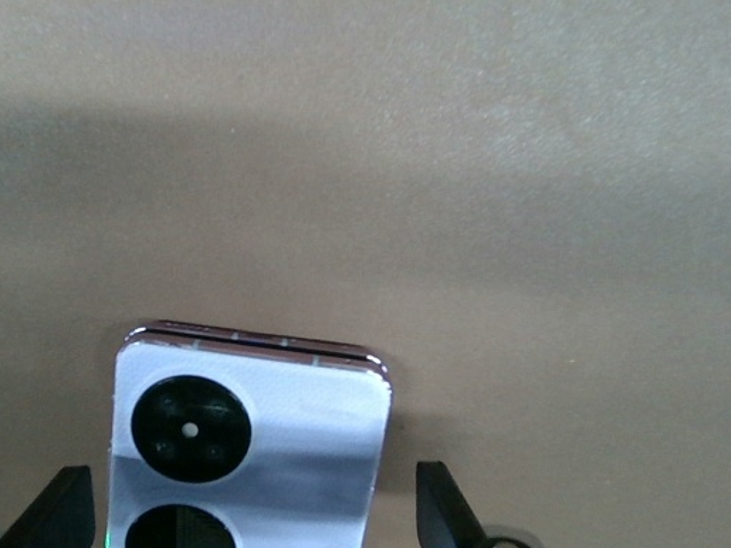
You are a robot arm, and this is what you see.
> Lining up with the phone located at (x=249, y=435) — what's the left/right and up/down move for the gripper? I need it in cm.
0.0 cm left and 2.0 cm up
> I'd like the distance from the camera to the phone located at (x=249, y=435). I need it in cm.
14.3 cm
